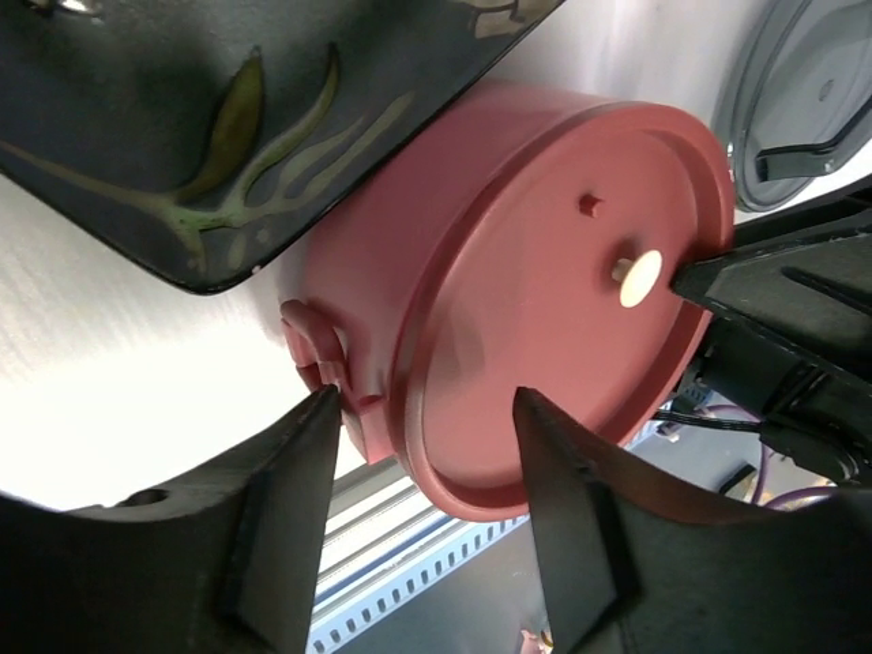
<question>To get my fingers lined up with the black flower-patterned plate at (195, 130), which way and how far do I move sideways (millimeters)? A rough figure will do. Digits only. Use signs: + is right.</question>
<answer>-60</answer>
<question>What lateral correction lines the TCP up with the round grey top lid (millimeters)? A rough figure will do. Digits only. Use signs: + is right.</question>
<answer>196</answer>
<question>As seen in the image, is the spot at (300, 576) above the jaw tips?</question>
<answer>no</answer>
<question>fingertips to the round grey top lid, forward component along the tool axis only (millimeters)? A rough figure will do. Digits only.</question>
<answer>196</answer>
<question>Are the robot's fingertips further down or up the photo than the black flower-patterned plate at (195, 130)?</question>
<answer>down</answer>
